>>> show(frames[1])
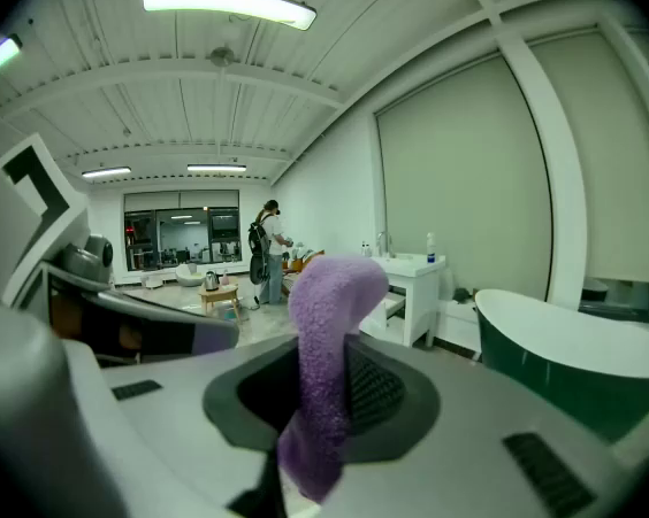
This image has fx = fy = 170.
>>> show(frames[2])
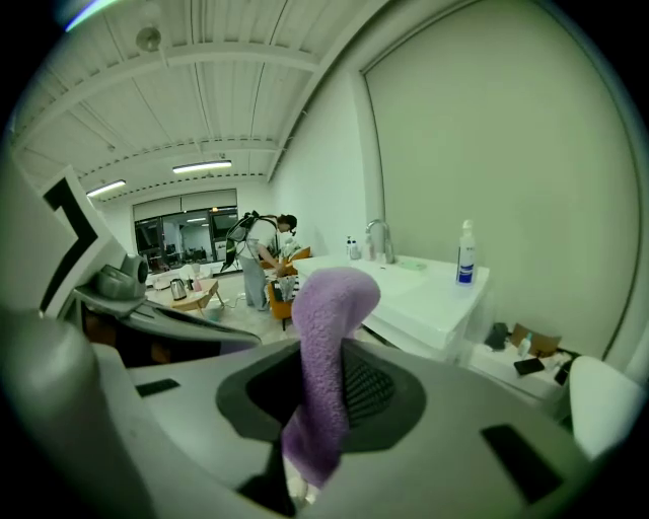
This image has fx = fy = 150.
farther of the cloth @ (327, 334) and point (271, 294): Point (271, 294)
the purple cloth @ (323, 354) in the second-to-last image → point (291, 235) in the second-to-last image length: 3.98 meters
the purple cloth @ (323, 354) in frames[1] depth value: 0.08 meters
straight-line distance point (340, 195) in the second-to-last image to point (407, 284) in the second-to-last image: 1.64 meters
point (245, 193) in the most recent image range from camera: 3.95 meters
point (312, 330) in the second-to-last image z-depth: 0.09 meters
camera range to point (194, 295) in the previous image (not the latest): 2.97 meters
